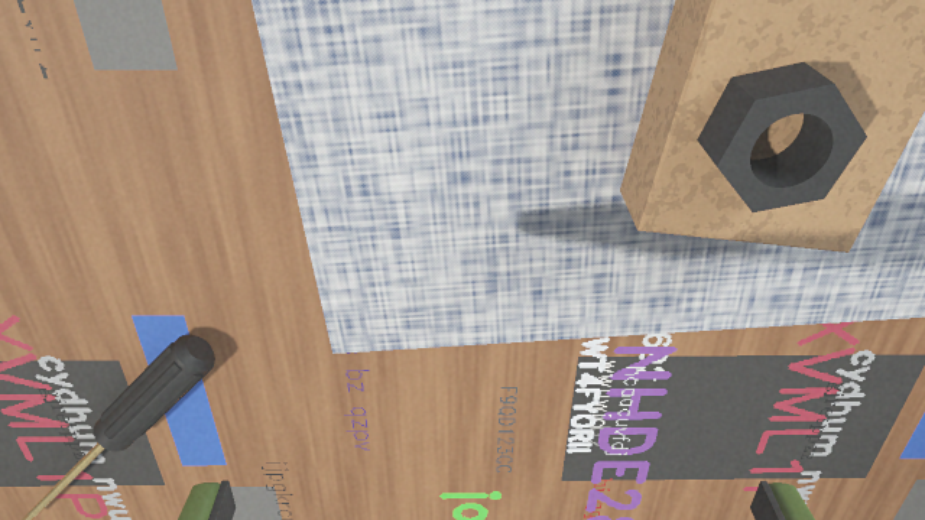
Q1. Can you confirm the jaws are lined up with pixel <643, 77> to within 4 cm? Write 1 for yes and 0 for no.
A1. 0

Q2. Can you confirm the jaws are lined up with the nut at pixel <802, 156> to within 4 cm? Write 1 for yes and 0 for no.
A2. 0

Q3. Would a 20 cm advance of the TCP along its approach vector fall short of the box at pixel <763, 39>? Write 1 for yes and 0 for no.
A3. 0

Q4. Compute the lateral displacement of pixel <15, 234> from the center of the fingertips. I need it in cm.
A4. 15.9 cm to the left to line up with pixel <15, 234>.

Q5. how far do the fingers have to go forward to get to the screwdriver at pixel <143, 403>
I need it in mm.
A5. 97 mm more.

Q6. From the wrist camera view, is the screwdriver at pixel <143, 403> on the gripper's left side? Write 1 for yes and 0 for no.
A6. 1

